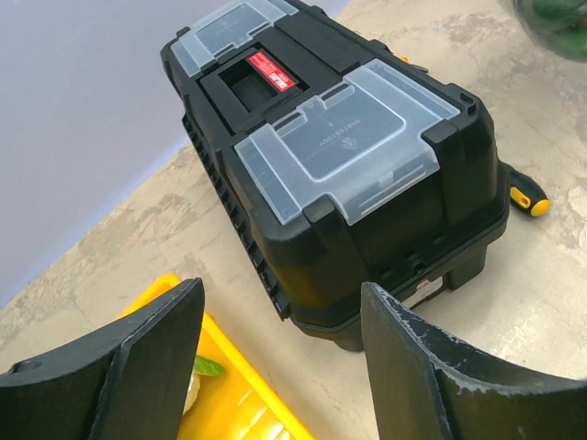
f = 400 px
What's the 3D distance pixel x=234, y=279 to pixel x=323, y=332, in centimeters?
~22.5 cm
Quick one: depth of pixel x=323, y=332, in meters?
~0.308 m
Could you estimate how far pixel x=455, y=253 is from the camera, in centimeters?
~30.8 cm
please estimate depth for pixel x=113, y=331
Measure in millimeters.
~93 mm
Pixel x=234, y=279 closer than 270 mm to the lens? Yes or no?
no
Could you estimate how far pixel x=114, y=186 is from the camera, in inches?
~27.8 in
